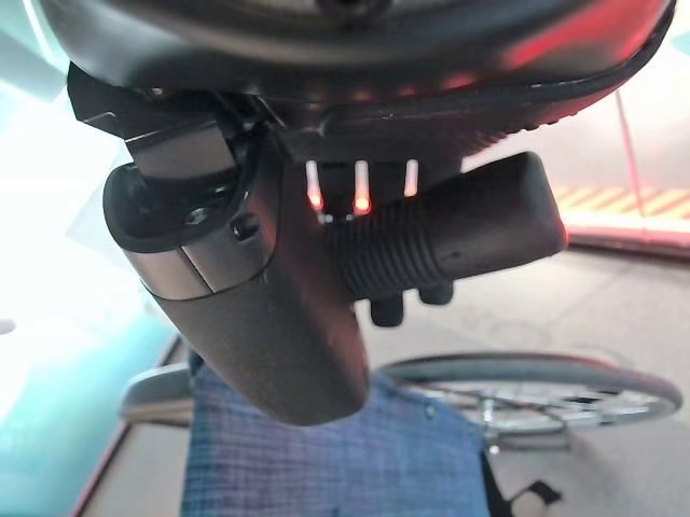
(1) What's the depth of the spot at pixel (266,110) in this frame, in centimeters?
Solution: 5.5 centimeters.
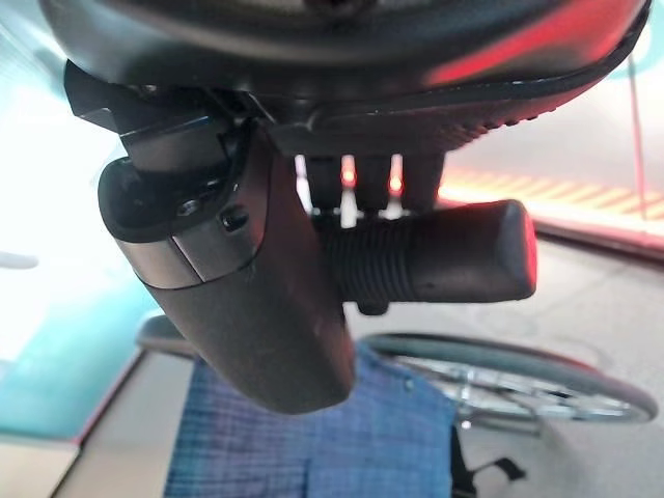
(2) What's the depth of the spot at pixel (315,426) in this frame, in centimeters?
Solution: 23.3 centimeters.
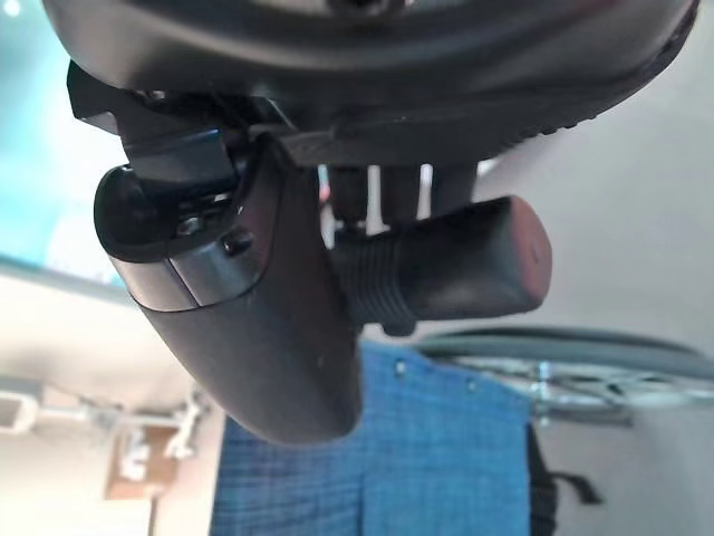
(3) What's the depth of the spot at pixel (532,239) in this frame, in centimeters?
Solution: 9.0 centimeters.
